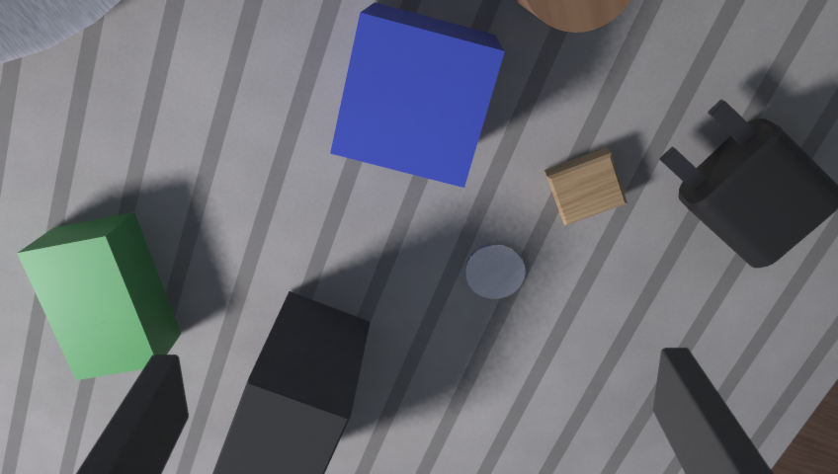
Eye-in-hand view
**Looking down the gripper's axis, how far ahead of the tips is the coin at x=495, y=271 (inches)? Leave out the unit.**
6.6

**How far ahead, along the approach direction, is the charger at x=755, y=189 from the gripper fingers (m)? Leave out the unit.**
0.139

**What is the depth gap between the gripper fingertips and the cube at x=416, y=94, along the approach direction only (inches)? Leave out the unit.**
5.0

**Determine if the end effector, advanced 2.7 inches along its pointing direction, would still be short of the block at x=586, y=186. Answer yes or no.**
Yes.

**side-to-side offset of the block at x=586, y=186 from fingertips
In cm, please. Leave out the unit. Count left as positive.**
-6.2

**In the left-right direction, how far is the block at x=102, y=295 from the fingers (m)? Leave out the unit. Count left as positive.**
+0.118

